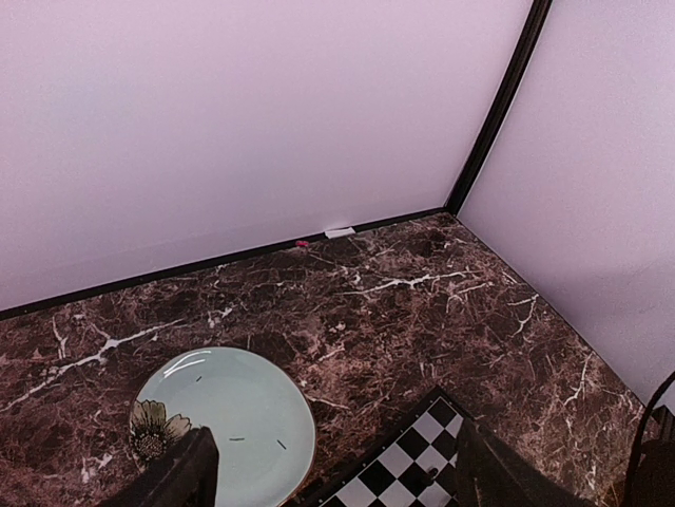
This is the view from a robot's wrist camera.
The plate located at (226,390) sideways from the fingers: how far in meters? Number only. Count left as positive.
0.119
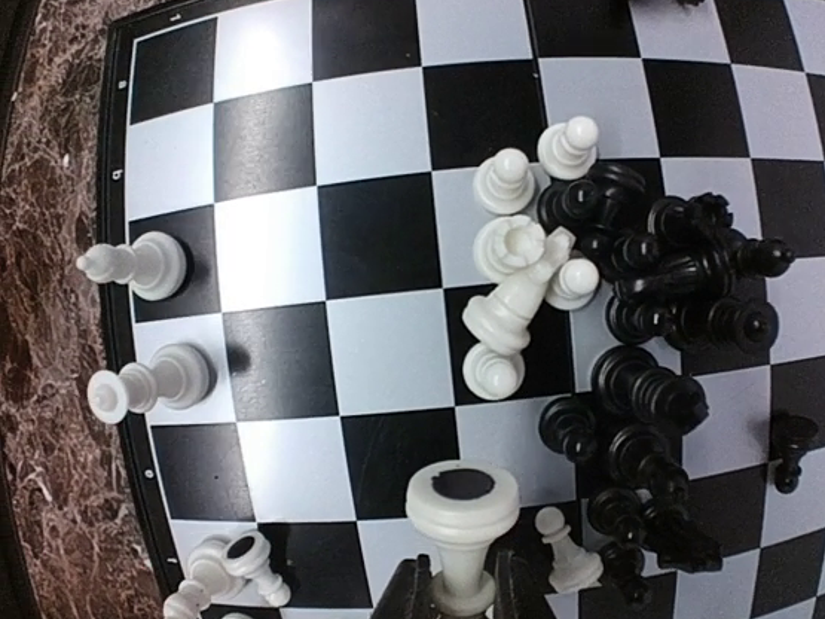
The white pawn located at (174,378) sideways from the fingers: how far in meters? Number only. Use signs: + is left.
0.077
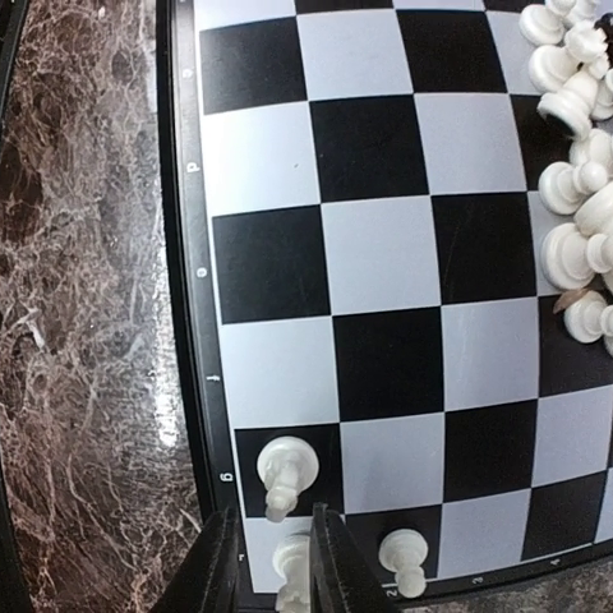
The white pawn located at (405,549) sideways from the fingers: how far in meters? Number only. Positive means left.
-0.040
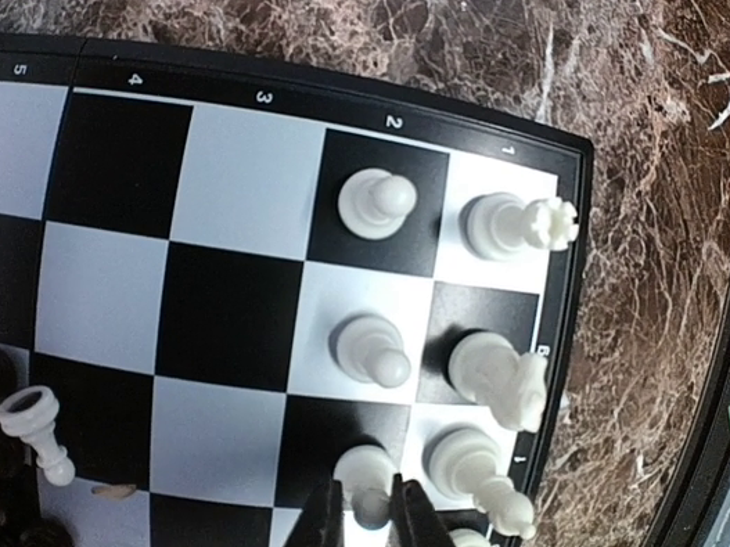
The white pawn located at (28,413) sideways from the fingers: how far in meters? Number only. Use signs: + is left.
0.074
